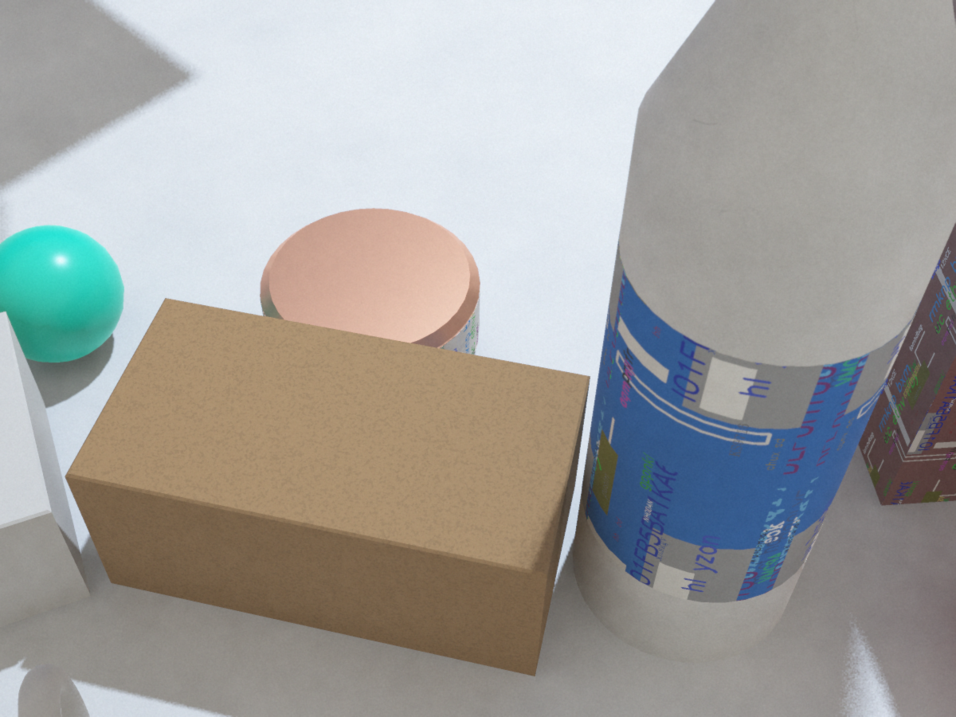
- the box at column 337, row 481 distance to camera: 35cm
- the point at column 421, row 464 z-depth: 35cm
- the can at column 378, row 279-the point at column 660, row 353 closer to camera: the point at column 660, row 353
- the point at column 633, row 209 depth from viewpoint: 27cm
- excess range of the ball at column 59, row 291 relative to the point at column 283, row 709: 6cm
- the point at column 243, row 471 depth: 35cm
- the point at column 362, row 547 camera distance: 34cm
- the point at column 76, row 628 camera range: 39cm
